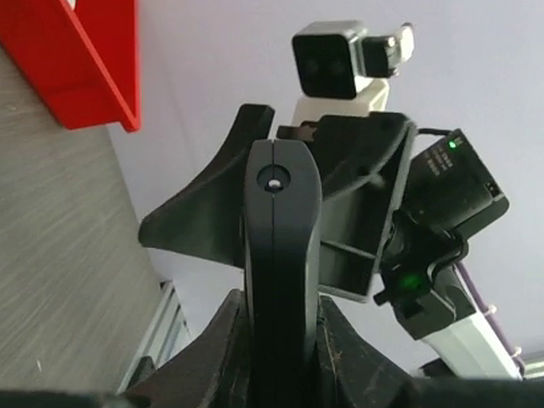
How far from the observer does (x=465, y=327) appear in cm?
42.0

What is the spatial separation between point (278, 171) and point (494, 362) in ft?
1.458

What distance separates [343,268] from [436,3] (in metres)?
0.593

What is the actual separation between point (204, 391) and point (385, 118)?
223 millimetres

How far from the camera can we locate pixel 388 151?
0.858ft

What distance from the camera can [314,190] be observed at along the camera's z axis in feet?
0.309

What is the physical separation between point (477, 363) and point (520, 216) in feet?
1.381

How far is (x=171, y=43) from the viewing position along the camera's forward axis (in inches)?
29.39

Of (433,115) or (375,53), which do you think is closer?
(375,53)

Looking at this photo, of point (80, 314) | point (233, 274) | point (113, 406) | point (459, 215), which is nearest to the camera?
point (113, 406)

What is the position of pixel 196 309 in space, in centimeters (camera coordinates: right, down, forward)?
(-12.2, 17.1, 83.9)

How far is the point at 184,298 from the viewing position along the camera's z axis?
32.80 inches

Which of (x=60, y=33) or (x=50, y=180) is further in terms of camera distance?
(x=50, y=180)

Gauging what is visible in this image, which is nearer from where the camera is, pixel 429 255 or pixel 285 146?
pixel 285 146

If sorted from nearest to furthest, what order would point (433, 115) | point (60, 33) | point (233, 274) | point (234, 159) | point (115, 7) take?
point (234, 159) → point (60, 33) → point (115, 7) → point (433, 115) → point (233, 274)

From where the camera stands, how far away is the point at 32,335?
404 mm

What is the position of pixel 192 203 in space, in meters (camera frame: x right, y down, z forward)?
(-0.041, 0.000, 0.276)

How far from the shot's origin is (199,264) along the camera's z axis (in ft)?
2.681

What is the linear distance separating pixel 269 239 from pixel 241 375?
2.3 cm

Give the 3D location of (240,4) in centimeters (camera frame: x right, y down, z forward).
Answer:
(-4.3, -27.3, 73.3)

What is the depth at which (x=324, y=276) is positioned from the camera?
0.830 ft

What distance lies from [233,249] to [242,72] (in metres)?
0.499

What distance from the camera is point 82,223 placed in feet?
1.809
